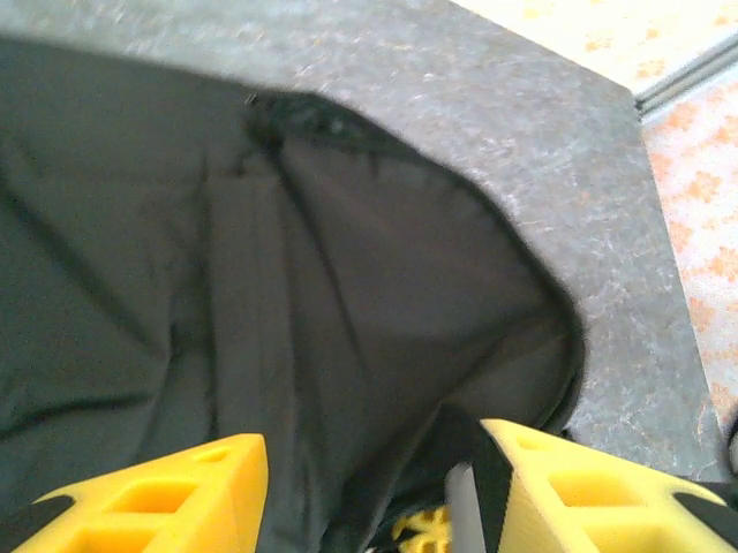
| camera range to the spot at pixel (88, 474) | 204 millimeters. |
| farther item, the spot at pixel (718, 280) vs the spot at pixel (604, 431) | The spot at pixel (718, 280). |
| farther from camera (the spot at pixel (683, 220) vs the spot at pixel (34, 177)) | The spot at pixel (683, 220). |
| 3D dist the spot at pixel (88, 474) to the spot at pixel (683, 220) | 924 millimeters. |
